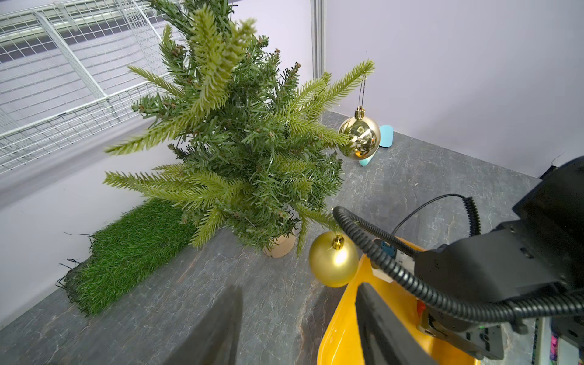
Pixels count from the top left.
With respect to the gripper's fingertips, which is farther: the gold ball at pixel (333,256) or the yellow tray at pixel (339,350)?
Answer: The yellow tray
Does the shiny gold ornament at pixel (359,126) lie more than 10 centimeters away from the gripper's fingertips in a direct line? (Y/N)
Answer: Y
